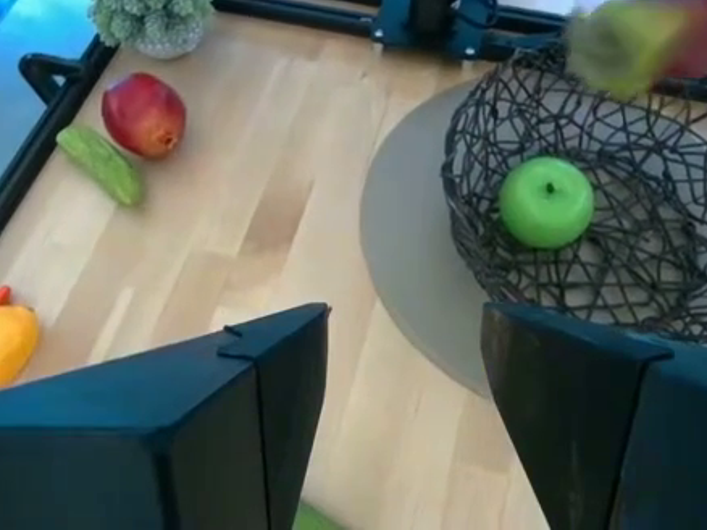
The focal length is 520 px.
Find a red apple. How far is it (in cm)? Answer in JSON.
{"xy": [142, 104], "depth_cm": 50.3}
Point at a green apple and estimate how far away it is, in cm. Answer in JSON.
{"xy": [548, 201], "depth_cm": 43.8}
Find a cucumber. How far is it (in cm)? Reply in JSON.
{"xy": [84, 144], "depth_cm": 52.3}
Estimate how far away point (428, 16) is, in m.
0.589
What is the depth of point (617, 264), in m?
0.494
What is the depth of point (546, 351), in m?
0.083
